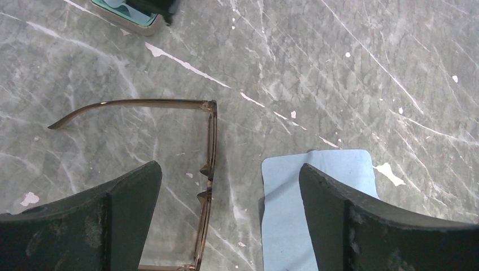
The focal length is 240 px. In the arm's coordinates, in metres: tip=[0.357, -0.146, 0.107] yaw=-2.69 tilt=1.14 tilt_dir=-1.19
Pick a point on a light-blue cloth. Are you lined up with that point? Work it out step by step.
Light-blue cloth: at (346, 164)
Going straight down, the gripper lands at: (216, 178)
Offset right in the picture ≈ 0.143 m
Offset up in the picture ≈ 0.020 m
Picture right, in the arm's axes = (cos(yaw), sin(yaw)) = (cos(-2.69), sin(-2.69)) = (-0.900, -0.436)
Picture up, in the arm's axes = (-sin(yaw), cos(yaw)) = (0.436, -0.900)
Move = offset right × picture right + offset up × picture up = 0.143 × (-0.900, -0.436) + 0.020 × (0.436, -0.900) = (-0.120, -0.080) m
New position = tip + move = (0.357, -0.146) + (-0.120, -0.080) = (0.237, -0.226) m
Distance to move = √((-0.120)² + (-0.080)²) = 0.144 m
Lined up (within 0.02 m)? 0.144 ≥ 0.02, so no
